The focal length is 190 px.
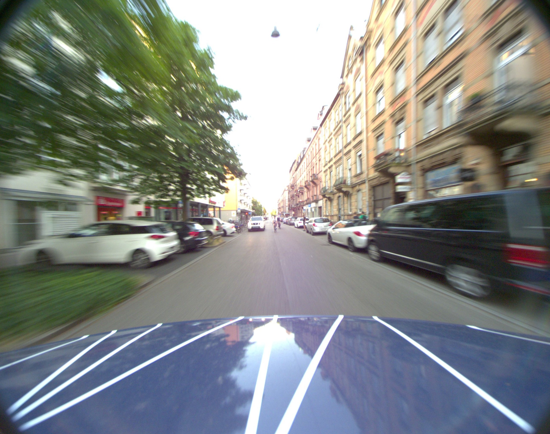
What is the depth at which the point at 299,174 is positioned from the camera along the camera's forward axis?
177 feet

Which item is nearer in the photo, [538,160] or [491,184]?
[538,160]

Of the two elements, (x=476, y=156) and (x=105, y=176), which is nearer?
(x=105, y=176)

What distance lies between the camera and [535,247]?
8.84 ft

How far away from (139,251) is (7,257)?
7035mm

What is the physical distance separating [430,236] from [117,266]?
828cm

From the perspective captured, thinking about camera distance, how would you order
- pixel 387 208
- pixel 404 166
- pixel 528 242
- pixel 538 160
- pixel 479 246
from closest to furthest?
pixel 528 242, pixel 479 246, pixel 538 160, pixel 404 166, pixel 387 208

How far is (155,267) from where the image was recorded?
6.76 meters

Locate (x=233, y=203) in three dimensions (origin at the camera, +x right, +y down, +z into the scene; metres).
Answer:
(-10.53, -3.84, 47.72)

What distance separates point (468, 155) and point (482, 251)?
24.2 ft

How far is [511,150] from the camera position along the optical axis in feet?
22.1

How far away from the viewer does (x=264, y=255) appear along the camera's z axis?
332 inches

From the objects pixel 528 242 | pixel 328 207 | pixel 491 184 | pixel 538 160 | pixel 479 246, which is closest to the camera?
pixel 528 242

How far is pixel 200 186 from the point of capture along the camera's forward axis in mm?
13571

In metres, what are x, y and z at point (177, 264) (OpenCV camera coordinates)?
(-3.64, 1.68, 7.12)

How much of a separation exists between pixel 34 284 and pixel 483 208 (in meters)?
8.70

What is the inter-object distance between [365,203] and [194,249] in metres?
14.4

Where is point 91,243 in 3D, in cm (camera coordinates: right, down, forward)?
(-543, 71, 569)

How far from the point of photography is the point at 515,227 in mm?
2838

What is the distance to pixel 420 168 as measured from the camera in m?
10.4

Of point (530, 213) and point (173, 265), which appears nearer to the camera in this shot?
point (530, 213)

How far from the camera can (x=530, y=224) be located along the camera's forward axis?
2784mm

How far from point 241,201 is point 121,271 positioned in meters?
47.7
